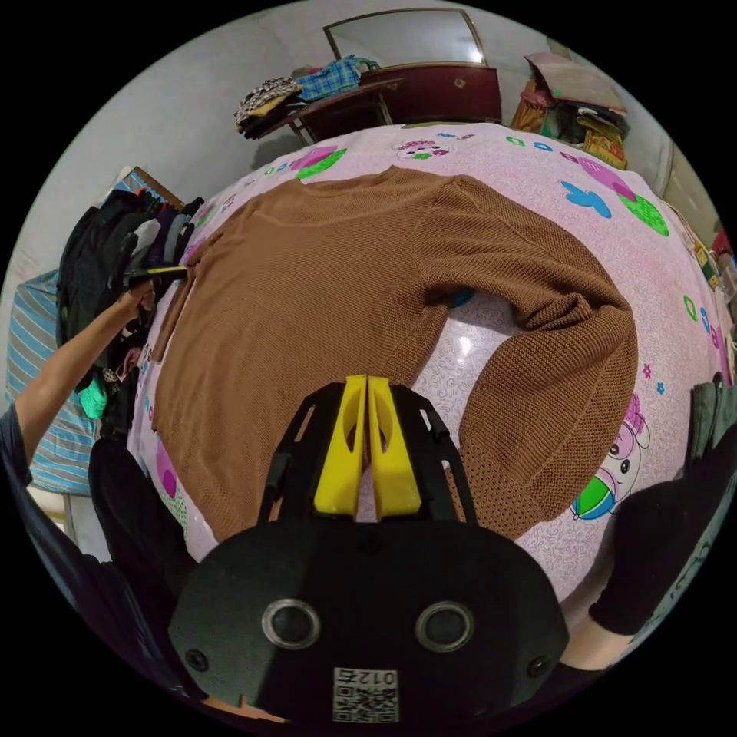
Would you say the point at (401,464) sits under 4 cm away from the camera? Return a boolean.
False
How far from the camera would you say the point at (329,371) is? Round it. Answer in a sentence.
It's 18 cm away.
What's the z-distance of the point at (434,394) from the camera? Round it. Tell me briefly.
15 cm or so.
